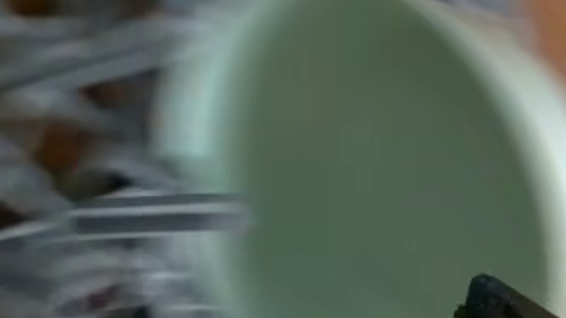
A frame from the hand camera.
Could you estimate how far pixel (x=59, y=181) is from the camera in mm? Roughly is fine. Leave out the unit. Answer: 232
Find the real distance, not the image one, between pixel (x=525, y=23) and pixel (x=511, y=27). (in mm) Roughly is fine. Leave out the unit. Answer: 10
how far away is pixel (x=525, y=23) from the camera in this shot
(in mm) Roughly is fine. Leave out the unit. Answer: 514
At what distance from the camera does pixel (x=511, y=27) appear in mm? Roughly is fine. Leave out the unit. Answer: 519
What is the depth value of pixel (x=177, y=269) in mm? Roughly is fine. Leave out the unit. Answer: 275
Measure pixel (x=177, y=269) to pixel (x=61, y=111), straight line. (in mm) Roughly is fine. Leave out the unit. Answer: 84
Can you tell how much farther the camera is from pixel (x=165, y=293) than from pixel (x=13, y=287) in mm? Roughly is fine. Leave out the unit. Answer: 57
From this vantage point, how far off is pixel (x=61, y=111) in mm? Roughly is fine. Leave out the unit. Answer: 236
